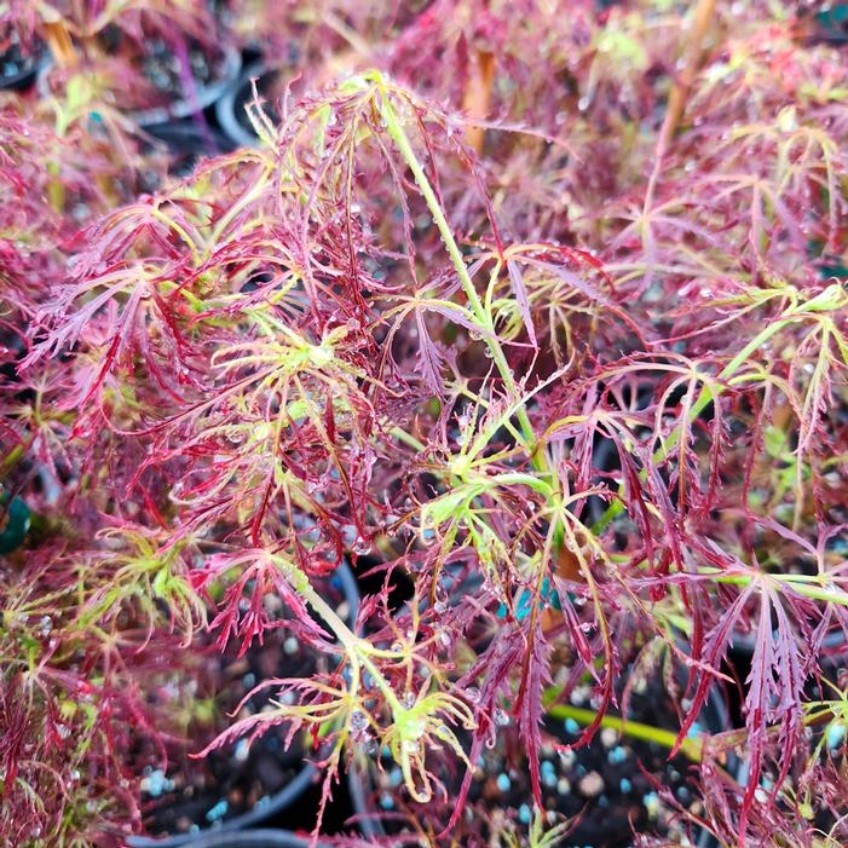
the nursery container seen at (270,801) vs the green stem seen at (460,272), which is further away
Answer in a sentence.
Of the nursery container seen at (270,801) and the green stem seen at (460,272), the one sitting further away is the nursery container.
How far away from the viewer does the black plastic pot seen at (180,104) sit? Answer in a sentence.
The camera is separated from the black plastic pot seen at (180,104) by 731 millimeters.
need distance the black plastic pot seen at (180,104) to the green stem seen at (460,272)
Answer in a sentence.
distance from the black plastic pot seen at (180,104) to the green stem seen at (460,272) is roughly 459 millimeters
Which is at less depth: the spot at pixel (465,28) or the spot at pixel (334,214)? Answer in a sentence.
From the camera's viewpoint, the closer of the spot at pixel (465,28) and the spot at pixel (334,214) is the spot at pixel (334,214).
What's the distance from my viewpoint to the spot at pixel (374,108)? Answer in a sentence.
The spot at pixel (374,108) has a depth from the camera of 321 millimeters.
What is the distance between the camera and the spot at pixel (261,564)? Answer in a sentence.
Along the camera's viewing axis, the spot at pixel (261,564) is 328 millimeters out.
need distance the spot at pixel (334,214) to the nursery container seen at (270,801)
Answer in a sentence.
Measured in 3D, the distance from the spot at pixel (334,214) to the nursery container seen at (270,801) is 231 millimeters.
